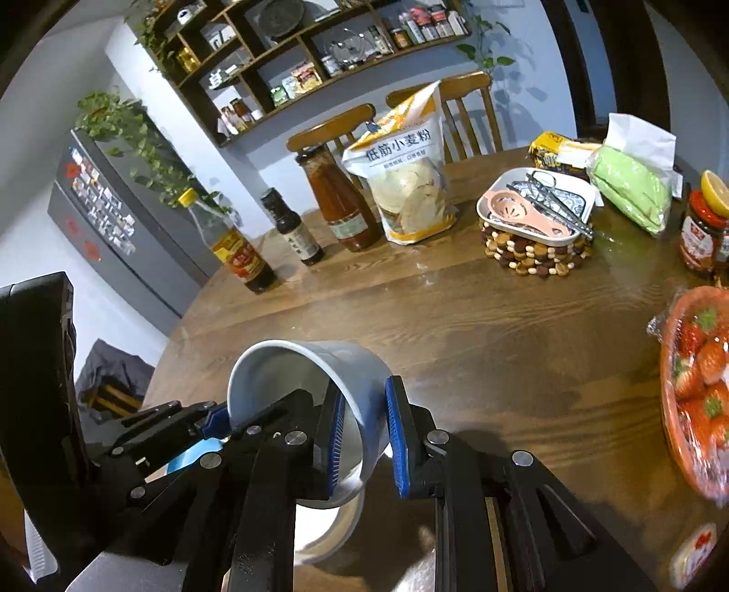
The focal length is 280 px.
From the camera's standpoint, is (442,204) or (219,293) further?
(219,293)

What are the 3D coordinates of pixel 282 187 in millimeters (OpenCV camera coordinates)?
(-460, -711, 1461)

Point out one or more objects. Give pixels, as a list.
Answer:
- bowl (318, 369)

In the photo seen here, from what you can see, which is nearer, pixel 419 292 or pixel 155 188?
pixel 419 292

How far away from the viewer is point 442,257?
37.0cm

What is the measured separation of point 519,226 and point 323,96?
1247 millimetres

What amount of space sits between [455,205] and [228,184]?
4.299ft

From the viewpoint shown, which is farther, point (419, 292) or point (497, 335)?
point (419, 292)

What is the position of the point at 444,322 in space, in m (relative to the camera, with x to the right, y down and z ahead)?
(0.092, 0.012, 0.303)

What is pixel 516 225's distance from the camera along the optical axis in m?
0.279

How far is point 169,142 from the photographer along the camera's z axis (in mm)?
1033

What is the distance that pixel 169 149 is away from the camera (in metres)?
1.044

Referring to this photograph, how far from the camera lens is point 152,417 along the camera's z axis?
0.381 feet

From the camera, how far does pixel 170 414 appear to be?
5.06 inches

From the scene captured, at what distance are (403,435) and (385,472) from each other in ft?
0.606

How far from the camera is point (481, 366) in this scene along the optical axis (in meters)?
0.251

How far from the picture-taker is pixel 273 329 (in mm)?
435

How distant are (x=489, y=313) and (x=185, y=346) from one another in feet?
2.021
